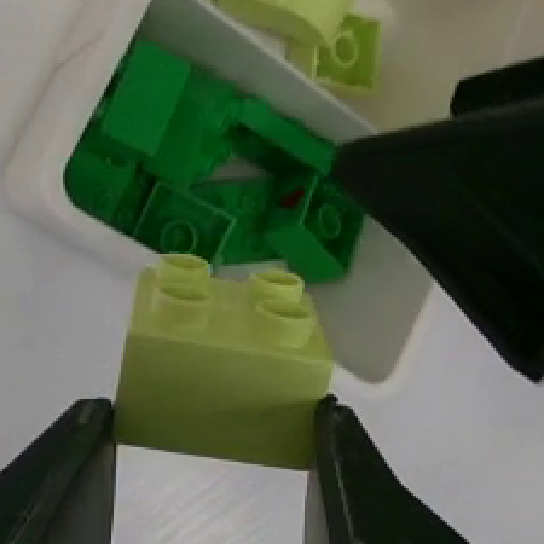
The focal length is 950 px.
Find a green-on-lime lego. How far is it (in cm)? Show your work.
Pixel: (223, 371)
Endpoints: (127, 345), (330, 379)
Apparent size = √((330 − 127)² + (379 − 345)²) = 206 px
True size ≈ 3.0 cm
Depth = focal length × true size / apparent size = 950 × 3.0 / 206 = 13.8 cm
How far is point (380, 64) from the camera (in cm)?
41.8
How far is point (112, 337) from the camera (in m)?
0.369
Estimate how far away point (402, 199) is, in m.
0.237
